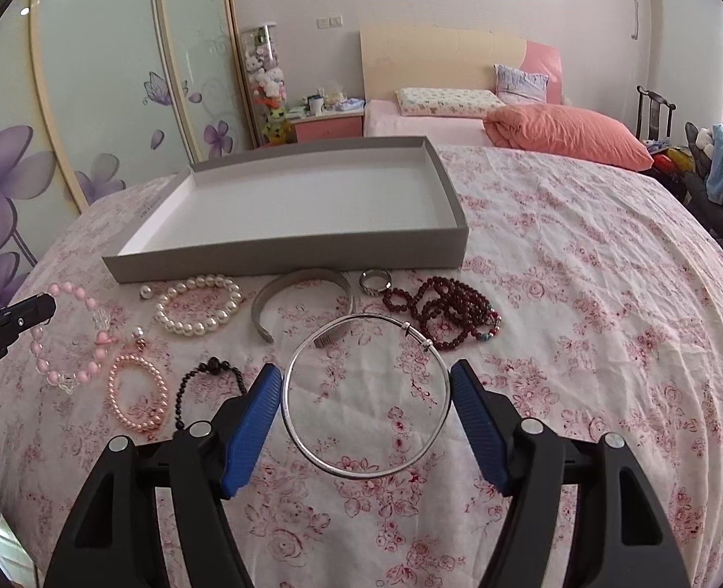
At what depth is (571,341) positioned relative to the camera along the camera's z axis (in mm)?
159

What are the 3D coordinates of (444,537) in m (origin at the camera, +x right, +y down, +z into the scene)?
(0.035, 0.105, 0.098)

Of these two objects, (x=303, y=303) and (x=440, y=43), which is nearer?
(x=303, y=303)

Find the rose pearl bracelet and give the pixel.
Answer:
(136, 398)

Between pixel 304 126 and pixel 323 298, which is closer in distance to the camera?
pixel 323 298

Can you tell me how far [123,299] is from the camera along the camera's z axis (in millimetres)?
224

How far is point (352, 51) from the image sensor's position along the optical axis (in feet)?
5.350

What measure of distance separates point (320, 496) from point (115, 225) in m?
0.465

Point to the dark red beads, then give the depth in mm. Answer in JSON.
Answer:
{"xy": [446, 308], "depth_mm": 184}

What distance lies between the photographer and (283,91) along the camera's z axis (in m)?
1.745

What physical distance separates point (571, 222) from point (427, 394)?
23.3 cm

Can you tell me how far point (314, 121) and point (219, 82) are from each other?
71.7 centimetres

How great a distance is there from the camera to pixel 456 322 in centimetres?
17.9

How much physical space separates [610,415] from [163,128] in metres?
1.697

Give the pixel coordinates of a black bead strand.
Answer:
[209, 367]

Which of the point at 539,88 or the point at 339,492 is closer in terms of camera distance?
the point at 339,492

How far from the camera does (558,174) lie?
0.326m

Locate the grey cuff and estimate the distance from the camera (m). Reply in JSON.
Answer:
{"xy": [260, 303], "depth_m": 0.201}

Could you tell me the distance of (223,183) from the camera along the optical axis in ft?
1.174

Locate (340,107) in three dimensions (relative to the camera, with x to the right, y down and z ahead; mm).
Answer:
(-143, -1207, 1727)

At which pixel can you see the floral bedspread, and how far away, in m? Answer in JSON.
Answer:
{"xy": [565, 274], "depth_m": 0.196}

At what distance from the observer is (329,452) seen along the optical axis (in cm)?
13.3

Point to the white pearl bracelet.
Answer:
[199,308]
